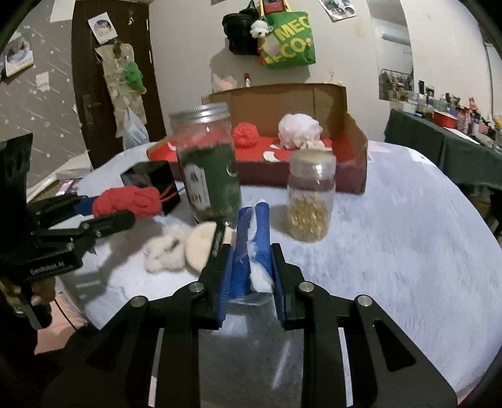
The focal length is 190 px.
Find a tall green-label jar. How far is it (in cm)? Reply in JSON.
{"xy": [203, 129], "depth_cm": 15.0}
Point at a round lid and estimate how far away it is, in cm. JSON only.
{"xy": [211, 112], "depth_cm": 14.7}
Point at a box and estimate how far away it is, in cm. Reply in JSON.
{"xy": [262, 106], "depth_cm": 45.0}
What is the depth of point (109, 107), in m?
0.972
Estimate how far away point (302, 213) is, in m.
0.164
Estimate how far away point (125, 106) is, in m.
1.068
